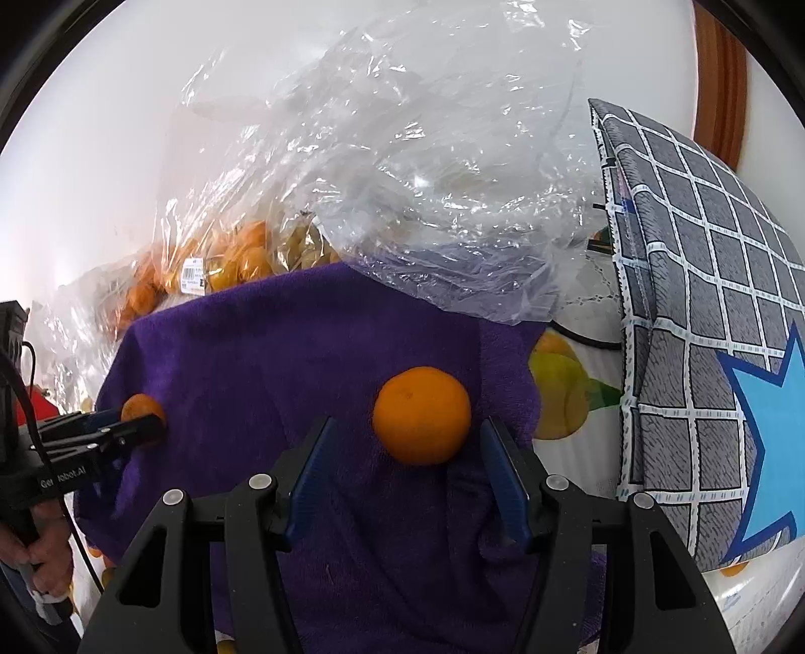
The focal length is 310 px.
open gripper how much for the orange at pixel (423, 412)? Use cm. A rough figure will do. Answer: 4 cm
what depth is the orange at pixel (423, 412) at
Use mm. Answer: 117 mm
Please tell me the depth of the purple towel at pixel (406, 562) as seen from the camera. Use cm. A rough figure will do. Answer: 11 cm
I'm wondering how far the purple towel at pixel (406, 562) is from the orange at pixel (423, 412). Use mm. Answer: 68 mm
